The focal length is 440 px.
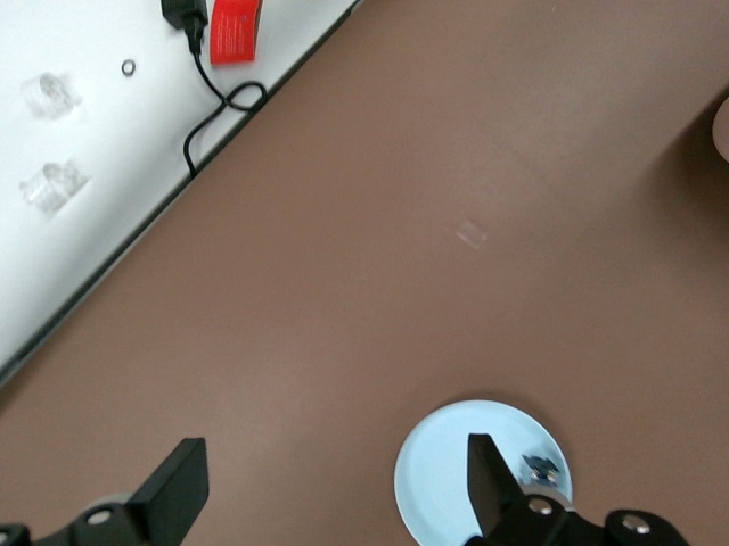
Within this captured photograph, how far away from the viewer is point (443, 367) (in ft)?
1.624

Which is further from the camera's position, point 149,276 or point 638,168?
point 149,276

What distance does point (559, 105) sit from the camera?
1.592 feet

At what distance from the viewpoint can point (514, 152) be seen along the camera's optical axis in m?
0.491

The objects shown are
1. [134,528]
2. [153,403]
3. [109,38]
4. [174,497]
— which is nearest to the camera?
[134,528]

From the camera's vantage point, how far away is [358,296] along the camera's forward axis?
51.1 cm

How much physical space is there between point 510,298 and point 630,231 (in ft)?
0.476

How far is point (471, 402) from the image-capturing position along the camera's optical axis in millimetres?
475

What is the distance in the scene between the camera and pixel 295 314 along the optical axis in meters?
0.520

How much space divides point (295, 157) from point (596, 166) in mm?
339

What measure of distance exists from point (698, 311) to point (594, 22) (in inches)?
13.12

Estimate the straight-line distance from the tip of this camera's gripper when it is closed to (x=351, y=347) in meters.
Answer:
0.346

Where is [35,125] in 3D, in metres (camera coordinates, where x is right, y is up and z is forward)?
(-0.346, 0.159, 0.456)

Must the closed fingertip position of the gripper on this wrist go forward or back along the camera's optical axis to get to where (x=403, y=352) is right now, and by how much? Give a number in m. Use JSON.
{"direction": "forward", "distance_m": 0.337}

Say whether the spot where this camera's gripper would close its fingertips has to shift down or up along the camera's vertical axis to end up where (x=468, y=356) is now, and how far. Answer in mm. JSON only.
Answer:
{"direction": "down", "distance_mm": 26}

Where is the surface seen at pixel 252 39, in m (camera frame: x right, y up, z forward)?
(-0.134, 0.278, 0.509)

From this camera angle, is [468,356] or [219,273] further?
[219,273]

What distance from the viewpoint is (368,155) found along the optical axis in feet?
1.684

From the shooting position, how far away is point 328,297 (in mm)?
515

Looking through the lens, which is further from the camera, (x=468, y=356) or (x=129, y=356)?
(x=129, y=356)

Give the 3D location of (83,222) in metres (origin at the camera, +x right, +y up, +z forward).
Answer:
(-0.340, 0.066, 0.523)

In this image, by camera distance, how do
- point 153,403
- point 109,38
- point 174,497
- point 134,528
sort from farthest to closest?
point 153,403, point 109,38, point 174,497, point 134,528

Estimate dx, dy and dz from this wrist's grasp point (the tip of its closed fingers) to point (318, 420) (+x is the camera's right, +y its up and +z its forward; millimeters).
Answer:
(-47, -104, 349)

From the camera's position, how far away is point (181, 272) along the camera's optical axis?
541mm

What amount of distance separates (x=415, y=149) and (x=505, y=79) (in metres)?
0.127

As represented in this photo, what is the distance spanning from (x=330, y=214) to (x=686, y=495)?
485mm
